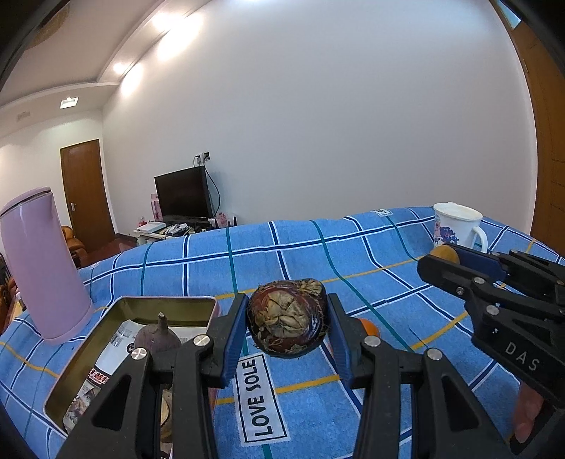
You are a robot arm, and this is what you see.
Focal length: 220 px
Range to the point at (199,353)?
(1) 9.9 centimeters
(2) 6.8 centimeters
(2)
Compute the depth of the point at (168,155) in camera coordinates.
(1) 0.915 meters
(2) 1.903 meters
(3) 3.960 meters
(2)
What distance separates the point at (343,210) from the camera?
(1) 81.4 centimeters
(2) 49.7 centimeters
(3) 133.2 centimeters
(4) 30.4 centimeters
(3)
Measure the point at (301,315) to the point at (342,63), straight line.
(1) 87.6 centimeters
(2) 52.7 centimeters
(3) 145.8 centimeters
(3)
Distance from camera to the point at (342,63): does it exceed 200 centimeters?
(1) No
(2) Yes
(1)
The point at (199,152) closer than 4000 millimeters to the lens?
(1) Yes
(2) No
(1)
